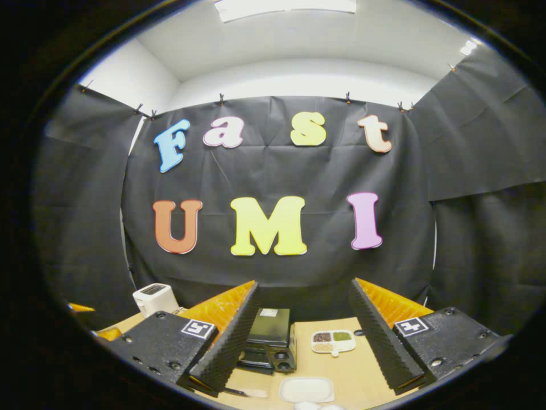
[request] How far from the camera would you say the surface at <385, 244> is? Answer in a sentence.
[reply] The camera is separated from the surface at <385, 244> by 74.1 cm.
[request] Range to the surface at <152, 251>? Answer in a sentence.
[reply] The estimated depth of the surface at <152, 251> from the camera is 78.9 cm.
[request] Which one is more in the foreground, the surface at <158, 163> or the surface at <452, 199>? Answer in a sentence.
[reply] Weighing the surface at <158, 163> against the surface at <452, 199> for camera distance, the nearer is the surface at <452, 199>.
[request] If you stretched a string from the surface at <158, 163> straight to the surface at <339, 114>, how long would it be? Answer in a sentence.
[reply] The actual distance between the surface at <158, 163> and the surface at <339, 114> is close to 112.7 cm.
[request] Quick check: how far is the surface at <385, 244> from the surface at <152, 251>? Answer in a sentence.
[reply] The Euclidean distance from the surface at <385, 244> to the surface at <152, 251> measures 121.9 cm.
